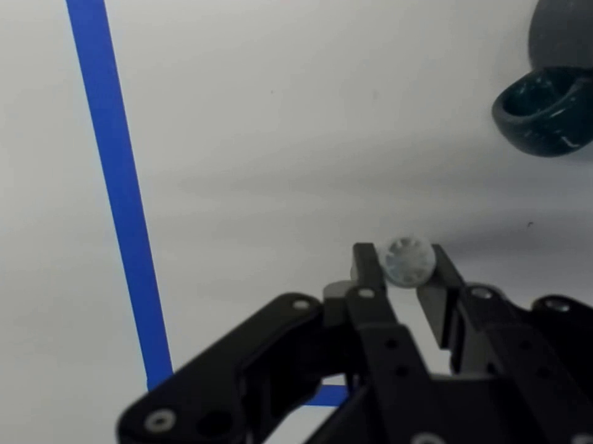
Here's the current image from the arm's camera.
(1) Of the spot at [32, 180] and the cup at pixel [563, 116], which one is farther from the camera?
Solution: the spot at [32, 180]
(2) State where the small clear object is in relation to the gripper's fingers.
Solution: It is held between the gripper's two fingers.
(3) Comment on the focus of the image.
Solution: The image is somewhat soft, with the nearest parts of the gripper looking blurry.
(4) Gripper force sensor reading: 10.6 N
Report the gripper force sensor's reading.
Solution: The gripper force sensor reads 10.6 N.
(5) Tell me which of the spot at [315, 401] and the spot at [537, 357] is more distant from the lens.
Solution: the spot at [315, 401]
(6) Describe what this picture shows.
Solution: A black robotic gripper holds a small, clear, round-ended object above a pale surface marked with blue lines, with part of a dark teal object with a loop visible at the upper right.
